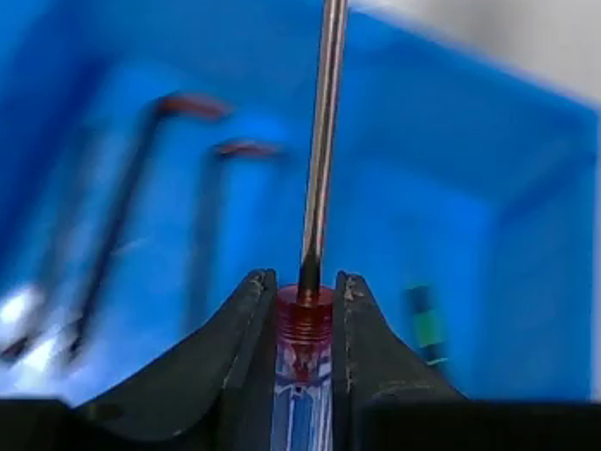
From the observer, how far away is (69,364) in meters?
0.349

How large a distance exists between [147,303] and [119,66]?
0.155 metres

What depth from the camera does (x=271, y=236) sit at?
40.7 cm

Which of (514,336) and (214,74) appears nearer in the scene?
(514,336)

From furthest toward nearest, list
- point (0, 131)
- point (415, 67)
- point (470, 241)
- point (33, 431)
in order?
point (470, 241), point (415, 67), point (0, 131), point (33, 431)

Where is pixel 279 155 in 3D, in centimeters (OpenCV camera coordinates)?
(-1.3, -4.4, 43.2)

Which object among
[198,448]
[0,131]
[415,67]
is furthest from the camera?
[415,67]

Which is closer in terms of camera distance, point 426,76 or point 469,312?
point 426,76

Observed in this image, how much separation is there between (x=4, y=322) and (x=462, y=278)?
0.269 m

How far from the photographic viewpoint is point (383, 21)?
35.4 cm

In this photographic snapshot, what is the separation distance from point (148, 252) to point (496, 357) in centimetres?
20.7

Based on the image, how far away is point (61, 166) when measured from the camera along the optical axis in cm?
39.0

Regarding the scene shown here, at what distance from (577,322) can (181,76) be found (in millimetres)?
273

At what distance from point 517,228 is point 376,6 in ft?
0.693

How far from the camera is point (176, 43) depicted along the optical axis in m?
0.403

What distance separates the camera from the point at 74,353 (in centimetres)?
35.1

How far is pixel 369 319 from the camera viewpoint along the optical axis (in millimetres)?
111

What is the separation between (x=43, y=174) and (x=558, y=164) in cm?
29.6

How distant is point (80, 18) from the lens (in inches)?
14.24

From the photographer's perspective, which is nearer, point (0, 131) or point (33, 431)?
point (33, 431)

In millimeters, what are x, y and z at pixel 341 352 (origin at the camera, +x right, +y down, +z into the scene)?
(6, 18, 97)

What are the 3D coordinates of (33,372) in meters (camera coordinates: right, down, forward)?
(-0.132, 0.073, 0.343)

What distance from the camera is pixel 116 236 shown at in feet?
1.254
